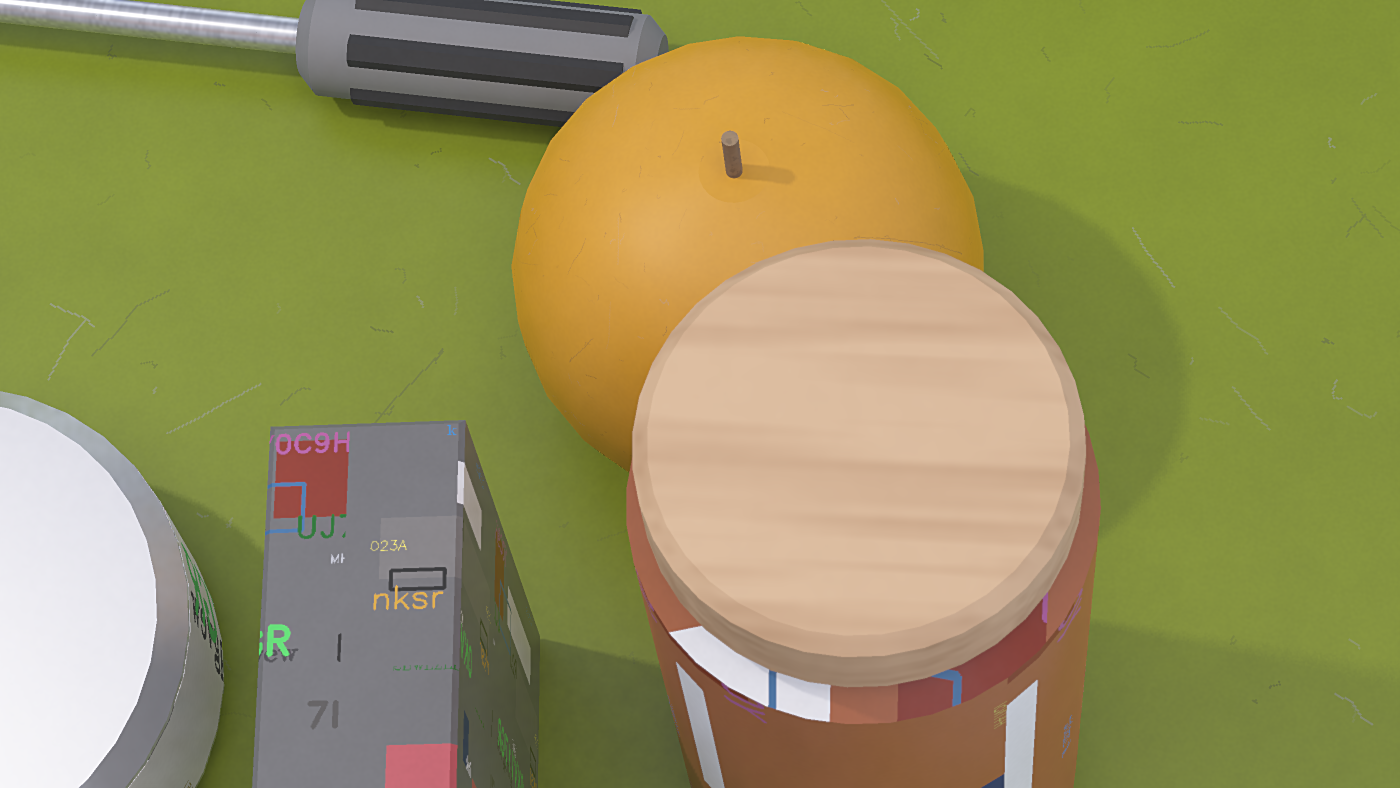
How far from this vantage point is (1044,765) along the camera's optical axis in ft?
1.53

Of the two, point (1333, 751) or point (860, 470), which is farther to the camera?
point (1333, 751)

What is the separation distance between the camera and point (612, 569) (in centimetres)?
54.4

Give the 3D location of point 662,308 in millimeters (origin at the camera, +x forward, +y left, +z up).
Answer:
(493, 6, 13)

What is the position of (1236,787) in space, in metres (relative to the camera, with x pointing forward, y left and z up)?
(0.522, -0.084, -0.061)

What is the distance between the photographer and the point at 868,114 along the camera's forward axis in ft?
1.66

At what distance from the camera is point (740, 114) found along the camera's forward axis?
500 mm

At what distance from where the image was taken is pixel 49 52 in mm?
592

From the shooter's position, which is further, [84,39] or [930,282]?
[84,39]

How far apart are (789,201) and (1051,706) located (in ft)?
0.30

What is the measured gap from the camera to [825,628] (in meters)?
0.40

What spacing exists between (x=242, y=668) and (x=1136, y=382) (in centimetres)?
15.3

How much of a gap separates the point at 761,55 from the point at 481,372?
0.273 ft

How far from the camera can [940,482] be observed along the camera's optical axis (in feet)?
1.32

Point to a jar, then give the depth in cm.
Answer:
[866, 527], 40.2 cm

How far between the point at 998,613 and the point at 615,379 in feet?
0.38

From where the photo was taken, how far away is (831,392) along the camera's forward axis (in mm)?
409

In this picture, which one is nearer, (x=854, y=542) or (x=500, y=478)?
(x=854, y=542)
